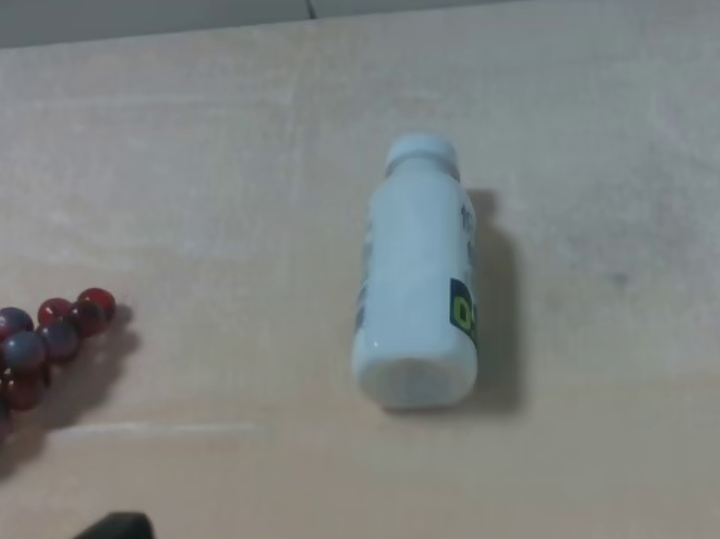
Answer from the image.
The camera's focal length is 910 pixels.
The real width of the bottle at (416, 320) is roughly 5.3 cm.
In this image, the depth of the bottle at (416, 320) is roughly 41.3 cm.
